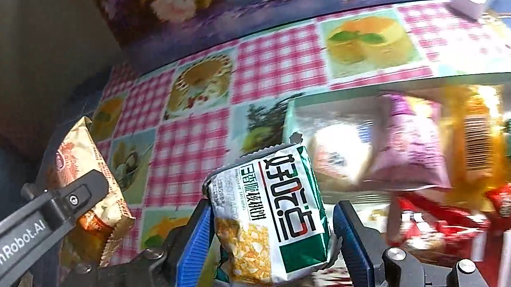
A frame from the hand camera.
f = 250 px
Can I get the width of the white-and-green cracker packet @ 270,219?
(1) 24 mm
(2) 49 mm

2

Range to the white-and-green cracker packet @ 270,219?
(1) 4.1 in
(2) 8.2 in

1

